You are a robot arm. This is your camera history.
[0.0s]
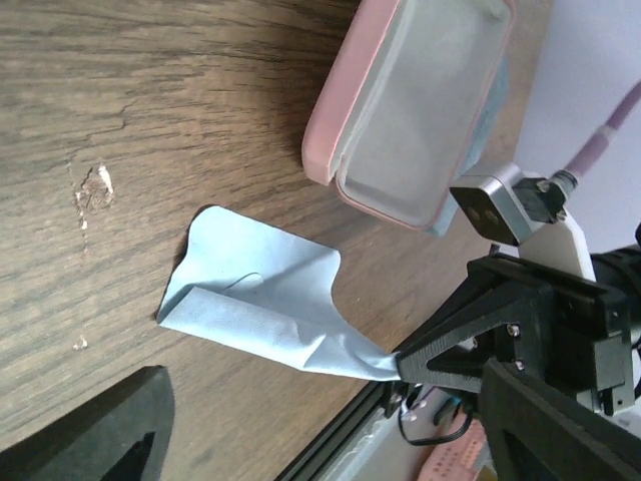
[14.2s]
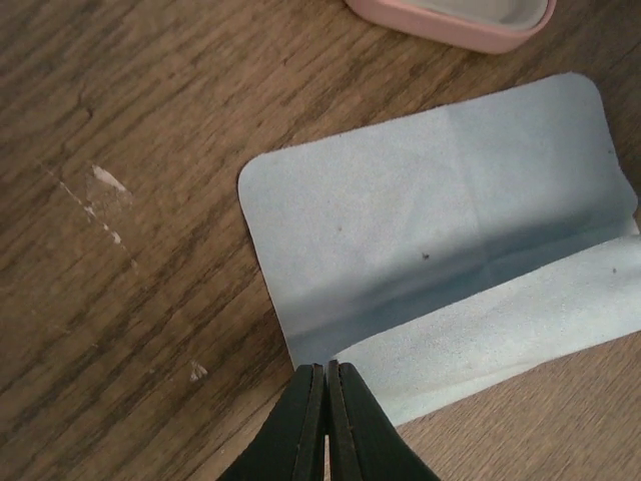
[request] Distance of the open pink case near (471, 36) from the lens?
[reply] 12.2 centimetres
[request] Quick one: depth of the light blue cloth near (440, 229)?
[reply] 13.2 centimetres
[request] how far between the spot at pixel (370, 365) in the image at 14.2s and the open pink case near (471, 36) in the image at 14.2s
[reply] 10.6 centimetres
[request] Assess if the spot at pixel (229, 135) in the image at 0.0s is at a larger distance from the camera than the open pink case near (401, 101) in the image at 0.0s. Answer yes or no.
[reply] no
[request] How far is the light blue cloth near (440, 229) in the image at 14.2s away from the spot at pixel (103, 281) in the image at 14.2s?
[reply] 10.7 centimetres
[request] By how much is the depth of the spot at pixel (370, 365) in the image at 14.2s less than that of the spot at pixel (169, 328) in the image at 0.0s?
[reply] 7.0 centimetres
